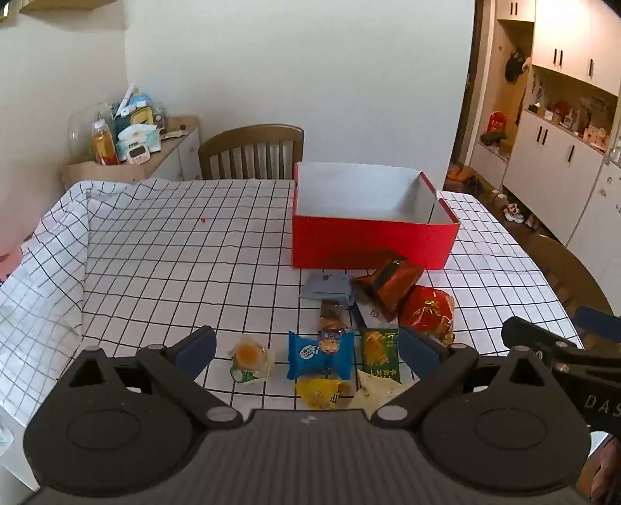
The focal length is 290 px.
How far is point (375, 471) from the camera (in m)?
0.042
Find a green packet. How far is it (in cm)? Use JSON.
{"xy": [380, 355], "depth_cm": 34.8}
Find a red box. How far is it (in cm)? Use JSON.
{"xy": [421, 227], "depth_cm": 42.8}
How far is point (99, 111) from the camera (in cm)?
73.7
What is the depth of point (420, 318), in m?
0.357
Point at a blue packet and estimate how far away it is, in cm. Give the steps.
Location: (311, 356)
Opposite edges: (288, 355), (353, 355)
Size in pixels = 353 - 288 = 65 px
Real size ≈ 7.9 cm
Distance from the camera = focal length · real size / size in pixels = 290 · 7.9 / 65 = 35.2 cm
